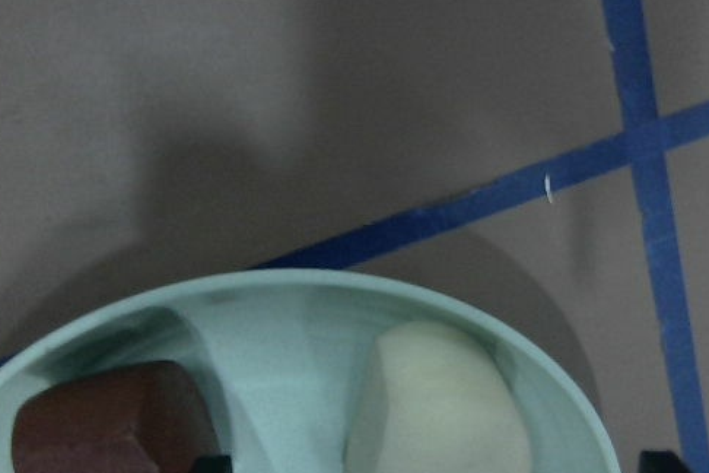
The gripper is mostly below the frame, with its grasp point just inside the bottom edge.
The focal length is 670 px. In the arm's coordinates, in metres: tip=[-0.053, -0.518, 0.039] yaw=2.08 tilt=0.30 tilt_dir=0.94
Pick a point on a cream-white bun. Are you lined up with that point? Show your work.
Cream-white bun: at (435, 438)
Where the gripper would land: (431, 471)
Offset right in the picture ~ 0.001 m
Offset up in the picture ~ 0.010 m
Picture right, in the arm's axes = (cos(yaw), sin(yaw)) = (cos(2.08), sin(2.08)) = (-0.487, 0.873)
Picture up, in the arm's axes = (-sin(yaw), cos(yaw)) = (-0.873, -0.487)
Move = offset right * picture right + offset up * picture up = 0.001 * (-0.487, 0.873) + 0.010 * (-0.873, -0.487) = (-0.009, -0.004) m
New position = tip + move = (-0.053, -0.518) + (-0.009, -0.004) = (-0.062, -0.522) m
Distance to move = sqrt((-0.009)**2 + (-0.004)**2) = 0.010 m
Lined up (within 0.02 m)? 0.010 < 0.02, so yes
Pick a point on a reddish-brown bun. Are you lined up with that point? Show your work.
Reddish-brown bun: at (111, 460)
Where the gripper would land: (431, 471)
Offset right in the picture ~ -0.071 m
Offset up in the picture ~ 0.013 m
Picture right, in the arm's axes = (cos(yaw), sin(yaw)) = (cos(2.08), sin(2.08)) = (-0.487, 0.873)
Picture up, in the arm's axes = (-sin(yaw), cos(yaw)) = (-0.873, -0.487)
Move = offset right * picture right + offset up * picture up = -0.071 * (-0.487, 0.873) + 0.013 * (-0.873, -0.487) = (0.023, -0.068) m
New position = tip + move = (-0.053, -0.518) + (0.023, -0.068) = (-0.030, -0.586) m
Distance to move = sqrt(0.023**2 + (-0.068)**2) = 0.072 m
Lined up (within 0.02 m)? 0.072 >= 0.02, so no
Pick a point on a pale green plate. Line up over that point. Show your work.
Pale green plate: at (286, 330)
Where the gripper would land: (431, 471)
Offset right in the picture ~ -0.033 m
Offset up in the picture ~ 0.022 m
Picture right, in the arm's axes = (cos(yaw), sin(yaw)) = (cos(2.08), sin(2.08)) = (-0.487, 0.873)
Picture up, in the arm's axes = (-sin(yaw), cos(yaw)) = (-0.873, -0.487)
Move = offset right * picture right + offset up * picture up = -0.033 * (-0.487, 0.873) + 0.022 * (-0.873, -0.487) = (-0.003, -0.040) m
New position = tip + move = (-0.053, -0.518) + (-0.003, -0.040) = (-0.056, -0.558) m
Distance to move = sqrt((-0.003)**2 + (-0.040)**2) = 0.040 m
Lined up before moving (within 0.02 m)? 0.040 >= 0.02, so no
